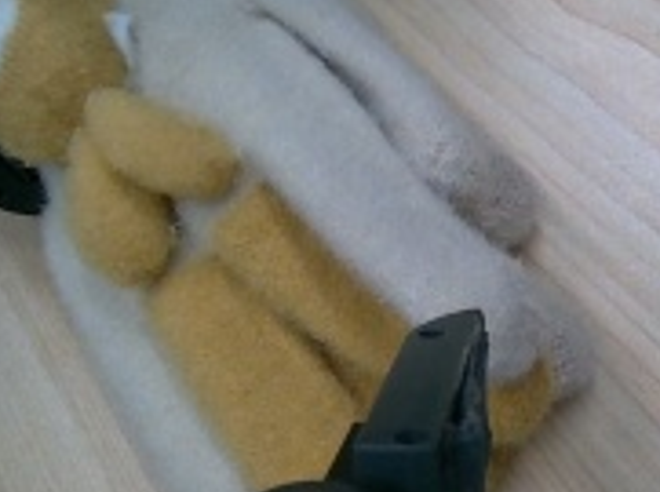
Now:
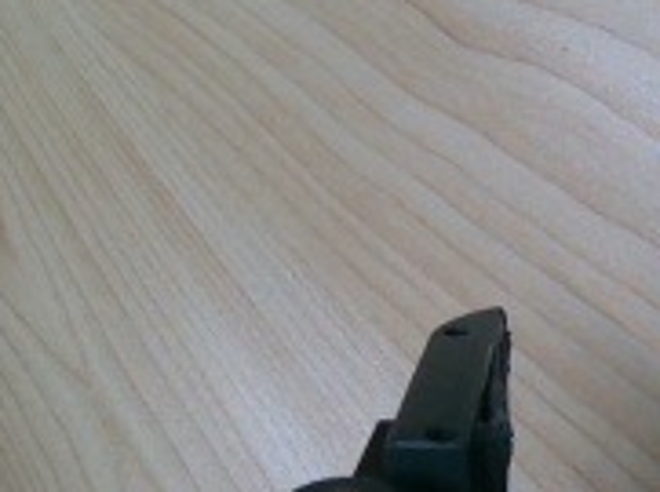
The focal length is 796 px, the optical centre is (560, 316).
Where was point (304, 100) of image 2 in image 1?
[416, 36]
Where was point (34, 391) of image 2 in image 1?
hidden
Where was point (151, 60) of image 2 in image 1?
out of view
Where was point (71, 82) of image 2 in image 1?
out of view
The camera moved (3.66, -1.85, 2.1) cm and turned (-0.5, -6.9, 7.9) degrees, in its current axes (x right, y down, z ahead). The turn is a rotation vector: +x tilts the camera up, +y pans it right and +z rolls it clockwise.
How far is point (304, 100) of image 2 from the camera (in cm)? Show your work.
Match in image 1: (416, 36)
Lens distortion: small
With the camera's turn undone = (416, 36) rotated by (0.5, 6.9, -7.9) degrees = (476, 49)
Disparity in x = 476 - 304 = 172 px
Pixels from centre = 476 - 560 = -84 px
Depth = (focal length * move right - pixels from centre * move ahead) / disparity = (796 * 3.66 - (-84) * 2.1) / 172 = (2913.36 - (-176.4)) / 172 = 3089.76 / 172 = 18.0 cm
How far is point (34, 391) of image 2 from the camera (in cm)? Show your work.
Match in image 1: hidden, so can't triangulate
Depth: about 17.0 cm
